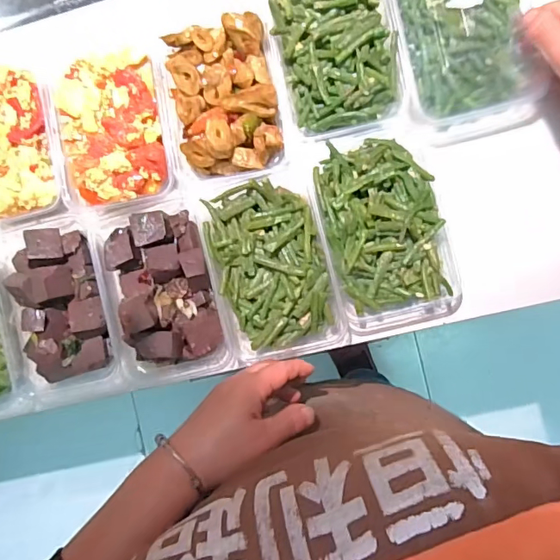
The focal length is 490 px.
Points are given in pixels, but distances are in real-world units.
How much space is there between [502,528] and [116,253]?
39.3 cm

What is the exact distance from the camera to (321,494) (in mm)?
242

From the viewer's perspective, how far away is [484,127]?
466 millimetres

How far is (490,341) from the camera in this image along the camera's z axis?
1.250 metres

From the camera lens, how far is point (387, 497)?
22.7cm

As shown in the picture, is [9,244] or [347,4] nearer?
[347,4]

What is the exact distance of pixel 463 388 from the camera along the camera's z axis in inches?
50.54

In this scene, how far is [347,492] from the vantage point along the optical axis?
9.38 inches

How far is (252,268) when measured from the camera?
45.3 cm

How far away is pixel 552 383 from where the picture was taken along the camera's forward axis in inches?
47.21

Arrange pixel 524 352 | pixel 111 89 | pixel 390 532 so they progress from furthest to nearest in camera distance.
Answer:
pixel 524 352
pixel 111 89
pixel 390 532

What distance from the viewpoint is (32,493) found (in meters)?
1.473

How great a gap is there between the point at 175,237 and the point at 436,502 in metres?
0.334

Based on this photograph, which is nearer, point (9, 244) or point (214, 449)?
point (214, 449)

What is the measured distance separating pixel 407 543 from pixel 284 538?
0.057 m

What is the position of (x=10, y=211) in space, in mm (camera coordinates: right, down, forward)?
(-267, -68, 480)

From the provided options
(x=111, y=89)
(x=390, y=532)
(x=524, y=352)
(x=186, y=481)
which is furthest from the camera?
(x=524, y=352)

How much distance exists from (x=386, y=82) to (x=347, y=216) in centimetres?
12.6

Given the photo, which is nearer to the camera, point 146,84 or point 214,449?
point 214,449

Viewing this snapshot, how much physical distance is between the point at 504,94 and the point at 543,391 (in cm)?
99.5

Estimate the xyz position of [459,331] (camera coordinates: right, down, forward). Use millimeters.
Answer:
(460, 131, 1268)

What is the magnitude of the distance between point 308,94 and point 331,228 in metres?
0.127

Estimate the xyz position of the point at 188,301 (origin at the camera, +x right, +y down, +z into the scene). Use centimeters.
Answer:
(-8.9, 2.1, 47.1)
